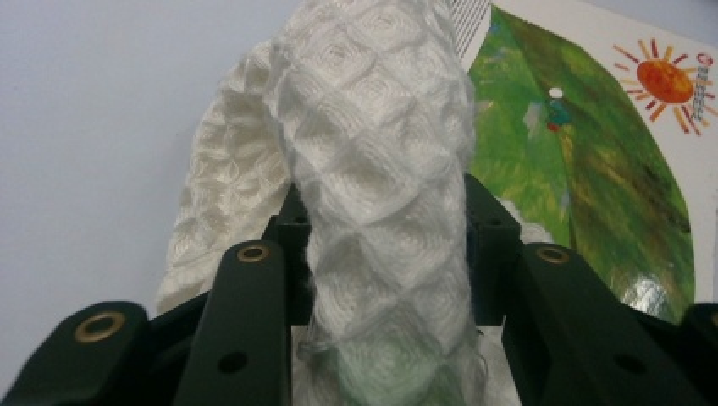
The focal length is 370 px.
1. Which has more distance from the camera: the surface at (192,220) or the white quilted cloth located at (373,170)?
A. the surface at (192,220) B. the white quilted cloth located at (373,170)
A
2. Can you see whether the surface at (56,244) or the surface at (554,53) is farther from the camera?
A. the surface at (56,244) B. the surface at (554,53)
B
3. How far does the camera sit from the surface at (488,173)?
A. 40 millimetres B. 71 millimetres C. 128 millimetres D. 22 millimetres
C
